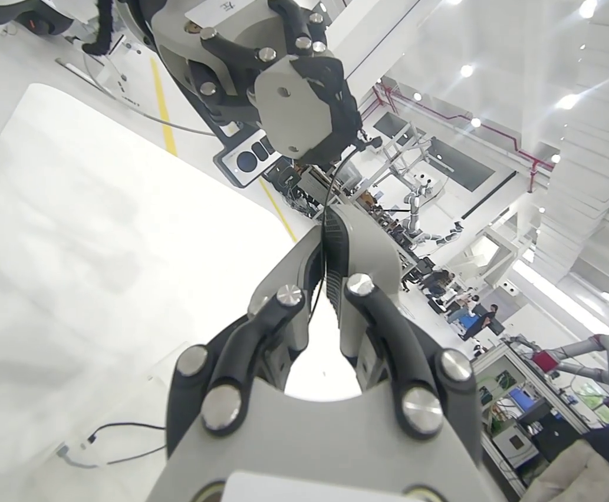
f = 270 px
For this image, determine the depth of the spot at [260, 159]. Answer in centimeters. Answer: approximately 23.9 centimeters
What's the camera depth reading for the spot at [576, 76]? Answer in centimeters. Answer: approximately 313.0 centimeters
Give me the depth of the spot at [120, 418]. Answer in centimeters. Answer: approximately 22.5 centimeters
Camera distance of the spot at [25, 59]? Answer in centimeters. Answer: approximately 165.1 centimeters
